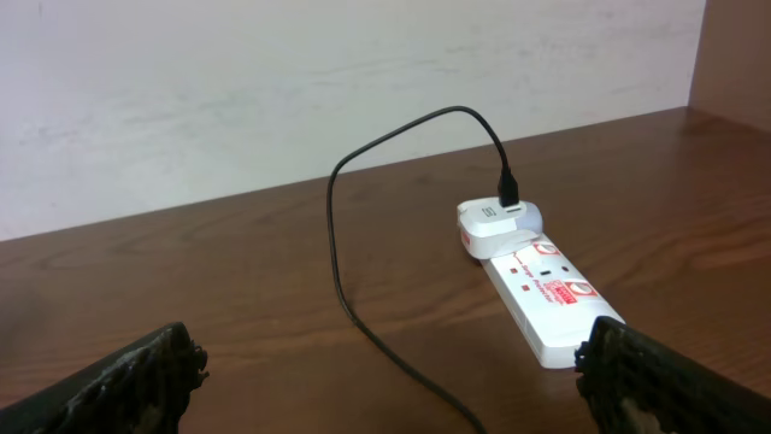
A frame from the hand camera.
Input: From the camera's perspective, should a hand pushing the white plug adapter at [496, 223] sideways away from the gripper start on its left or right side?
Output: left
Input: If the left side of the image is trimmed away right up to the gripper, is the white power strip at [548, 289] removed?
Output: no
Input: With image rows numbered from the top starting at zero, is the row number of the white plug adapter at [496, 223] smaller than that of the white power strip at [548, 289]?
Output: yes
